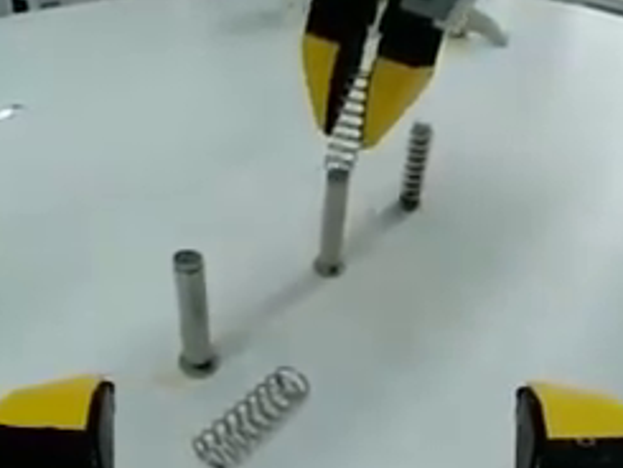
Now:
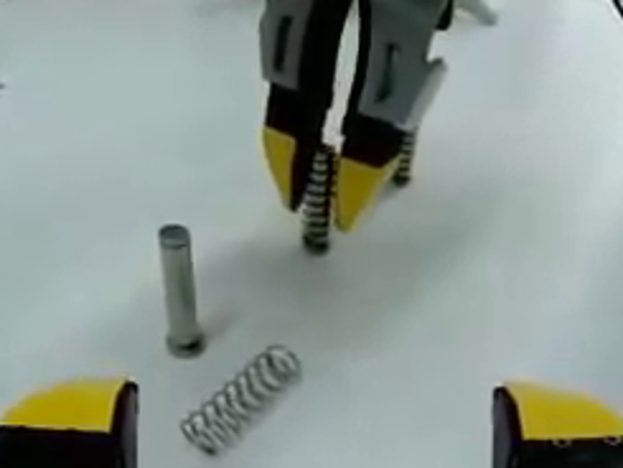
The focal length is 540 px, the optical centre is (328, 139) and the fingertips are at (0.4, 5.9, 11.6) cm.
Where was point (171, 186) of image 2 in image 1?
[188, 209]
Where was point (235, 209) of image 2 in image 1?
[249, 234]
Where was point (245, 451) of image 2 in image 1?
out of view
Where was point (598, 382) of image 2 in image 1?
[619, 384]
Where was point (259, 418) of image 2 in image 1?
[269, 437]
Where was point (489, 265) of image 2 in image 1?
[498, 287]
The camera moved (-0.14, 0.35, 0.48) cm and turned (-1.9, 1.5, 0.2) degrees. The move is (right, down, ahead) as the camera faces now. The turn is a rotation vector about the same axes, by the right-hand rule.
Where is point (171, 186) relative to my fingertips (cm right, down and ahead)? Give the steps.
Match in image 1: (188, 209)
Lens distortion: small
Corrected for the turn = (188, 209) rotated by (1.9, -1.5, -0.2) degrees = (174, 192)
Disparity in y = 192 - 186 = 6 px, too small to triangulate
Estimated depth ≈ 32.5 cm
Right of the camera ≈ -9.8 cm
Down from the camera ≈ 2.9 cm
From the fingertips = (right, down, depth) - fingertips = (-9.8, 2.9, 32.5) - (0.4, 5.9, 11.6) = (-10.2, -3.0, 20.9) cm
Between the fingers? no
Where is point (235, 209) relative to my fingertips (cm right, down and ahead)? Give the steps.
Match in image 1: (249, 234)
Lens distortion: small
Corrected for the turn = (249, 234) rotated by (1.9, -1.5, -0.2) degrees = (235, 216)
Disparity in y = 216 - 209 = 7 px, too small to triangulate
Estimated depth ≈ 30.9 cm
Right of the camera ≈ -5.5 cm
Down from the camera ≈ 4.1 cm
From the fingertips = (right, down, depth) - fingertips = (-5.5, 4.1, 30.9) - (0.4, 5.9, 11.6) = (-5.9, -1.8, 19.3) cm
Between the fingers? no
